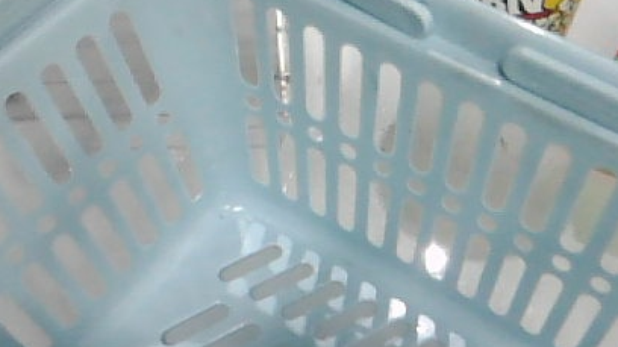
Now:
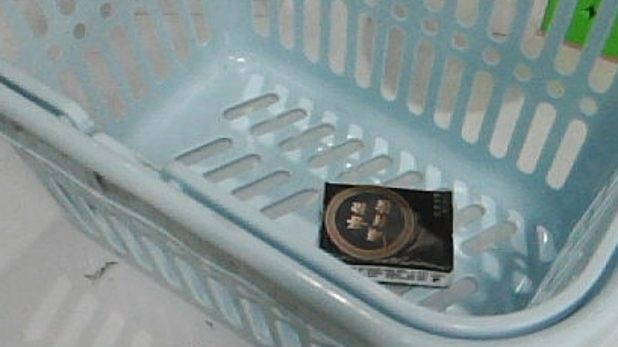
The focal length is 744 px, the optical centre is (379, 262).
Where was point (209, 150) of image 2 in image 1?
[201, 321]
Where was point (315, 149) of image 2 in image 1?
[323, 315]
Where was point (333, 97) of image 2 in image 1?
[343, 250]
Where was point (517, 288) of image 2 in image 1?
out of view
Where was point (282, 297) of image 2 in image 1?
out of view
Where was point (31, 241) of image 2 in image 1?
out of view
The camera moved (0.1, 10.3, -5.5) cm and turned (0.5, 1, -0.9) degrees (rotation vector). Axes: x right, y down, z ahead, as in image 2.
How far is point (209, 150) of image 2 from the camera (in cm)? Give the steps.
In image 1: (201, 321)
Lens distortion: small
Corrected for the turn = (201, 321) rotated by (-0.5, -1, 0.9) degrees = (186, 325)
Shift in y = 325 - 150 = 175 px
Pixels from centre = 325 - 262 = 63 px
Depth = (focal length * move down - pixels from centre * move ahead) / shift = (744 * 10.3 - 63 * (-5.5)) / 175 = (7663.2 - (-346.5)) / 175 = 8009.7 / 175 = 45.8 cm
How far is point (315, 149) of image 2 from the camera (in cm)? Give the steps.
In image 1: (323, 315)
Lens distortion: small
Corrected for the turn = (323, 315) rotated by (-0.5, -1, 0.9) degrees = (309, 321)
Shift in y = 321 - 149 = 172 px
Pixels from centre = 321 - 262 = 59 px
Depth = (focal length * move down - pixels from centre * move ahead) / shift = (744 * 10.3 - 59 * (-5.5)) / 172 = (7663.2 - (-324.5)) / 172 = 7987.7 / 172 = 46.4 cm
